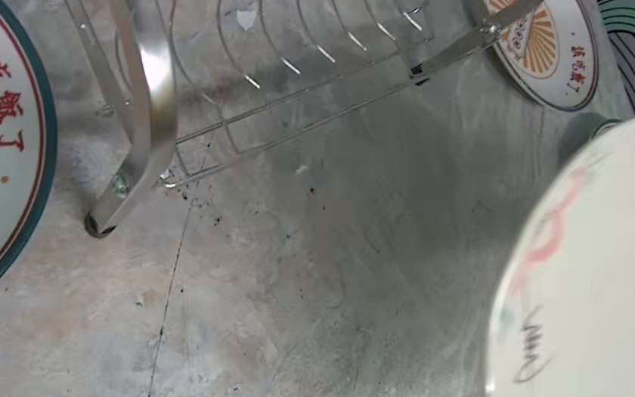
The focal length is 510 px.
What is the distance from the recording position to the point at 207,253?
0.310 metres

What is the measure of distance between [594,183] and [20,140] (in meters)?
0.263

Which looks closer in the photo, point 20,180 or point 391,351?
point 20,180

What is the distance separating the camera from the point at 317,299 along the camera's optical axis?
0.352m

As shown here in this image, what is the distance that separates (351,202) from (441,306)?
0.109 m

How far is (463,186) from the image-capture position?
472 millimetres

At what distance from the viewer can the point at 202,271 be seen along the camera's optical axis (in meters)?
0.306

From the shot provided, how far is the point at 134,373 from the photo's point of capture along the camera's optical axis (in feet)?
0.883

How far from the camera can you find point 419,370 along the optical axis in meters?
0.392

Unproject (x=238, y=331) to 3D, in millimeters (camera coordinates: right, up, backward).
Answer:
(-51, -76, -312)

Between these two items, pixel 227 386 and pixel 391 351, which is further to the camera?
pixel 391 351

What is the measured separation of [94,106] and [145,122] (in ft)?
0.458

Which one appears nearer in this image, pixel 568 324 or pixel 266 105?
pixel 568 324

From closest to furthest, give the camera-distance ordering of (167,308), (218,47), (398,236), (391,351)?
1. (167,308)
2. (218,47)
3. (391,351)
4. (398,236)

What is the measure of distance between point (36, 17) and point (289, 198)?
0.193 m

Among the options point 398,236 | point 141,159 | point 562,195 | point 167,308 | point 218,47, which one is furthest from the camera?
point 398,236

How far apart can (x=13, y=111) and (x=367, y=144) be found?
0.848 feet

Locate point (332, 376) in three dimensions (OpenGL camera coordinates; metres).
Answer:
(0.007, -0.110, -0.345)

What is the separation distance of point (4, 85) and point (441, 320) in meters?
0.342

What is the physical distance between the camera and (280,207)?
1.150ft

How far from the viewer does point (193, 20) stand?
34.2 centimetres

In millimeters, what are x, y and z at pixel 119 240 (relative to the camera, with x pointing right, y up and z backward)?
(-114, -23, -279)

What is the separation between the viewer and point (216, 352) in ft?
0.983
